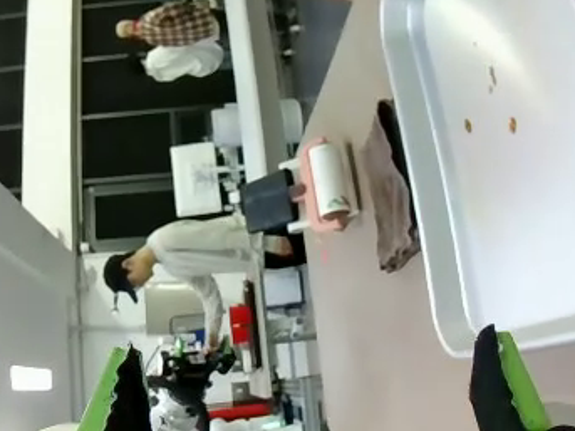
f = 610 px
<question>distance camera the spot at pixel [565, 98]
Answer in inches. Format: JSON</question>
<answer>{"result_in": 13.6}</answer>
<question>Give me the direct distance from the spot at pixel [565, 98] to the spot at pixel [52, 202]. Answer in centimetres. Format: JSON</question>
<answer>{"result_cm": 572.5}</answer>
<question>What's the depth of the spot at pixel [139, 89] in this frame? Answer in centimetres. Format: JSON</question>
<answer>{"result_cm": 608.6}</answer>
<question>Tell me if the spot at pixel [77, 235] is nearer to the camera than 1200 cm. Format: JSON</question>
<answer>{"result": true}</answer>
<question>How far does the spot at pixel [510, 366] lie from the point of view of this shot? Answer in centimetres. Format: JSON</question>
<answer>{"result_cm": 12.0}</answer>
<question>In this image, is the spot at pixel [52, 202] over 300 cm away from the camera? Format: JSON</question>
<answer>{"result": true}</answer>
